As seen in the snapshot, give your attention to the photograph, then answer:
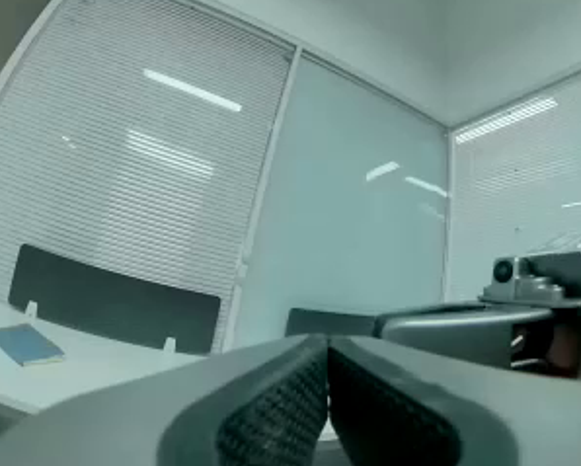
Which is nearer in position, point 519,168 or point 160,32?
point 160,32

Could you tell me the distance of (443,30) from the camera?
1988mm

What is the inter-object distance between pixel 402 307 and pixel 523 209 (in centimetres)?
88.4

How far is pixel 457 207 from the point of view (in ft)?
5.82

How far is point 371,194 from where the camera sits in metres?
1.58

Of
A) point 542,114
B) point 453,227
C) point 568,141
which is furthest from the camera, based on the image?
point 453,227

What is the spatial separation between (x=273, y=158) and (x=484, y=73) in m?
1.65

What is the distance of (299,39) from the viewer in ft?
4.74

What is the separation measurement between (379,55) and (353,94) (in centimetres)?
43.2

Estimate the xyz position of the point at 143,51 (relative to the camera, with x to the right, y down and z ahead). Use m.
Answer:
(-0.712, -0.819, 1.156)

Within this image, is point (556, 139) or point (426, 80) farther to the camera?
point (426, 80)

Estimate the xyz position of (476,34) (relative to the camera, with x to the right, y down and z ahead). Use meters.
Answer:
(1.414, -1.501, 1.660)

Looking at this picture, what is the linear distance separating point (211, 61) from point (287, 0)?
68.8cm

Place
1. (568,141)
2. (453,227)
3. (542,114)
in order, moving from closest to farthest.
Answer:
(568,141)
(542,114)
(453,227)

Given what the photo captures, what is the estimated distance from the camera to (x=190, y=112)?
123.1 cm

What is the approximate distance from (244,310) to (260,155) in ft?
2.30

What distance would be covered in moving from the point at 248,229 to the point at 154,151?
52.0 centimetres

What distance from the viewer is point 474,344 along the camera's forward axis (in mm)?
136

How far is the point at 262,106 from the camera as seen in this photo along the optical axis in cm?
136.2

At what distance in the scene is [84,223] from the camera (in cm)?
104.9

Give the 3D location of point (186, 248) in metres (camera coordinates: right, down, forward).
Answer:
(-0.425, 0.069, 1.192)

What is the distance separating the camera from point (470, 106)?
170.5 centimetres

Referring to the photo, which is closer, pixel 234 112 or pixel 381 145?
pixel 234 112
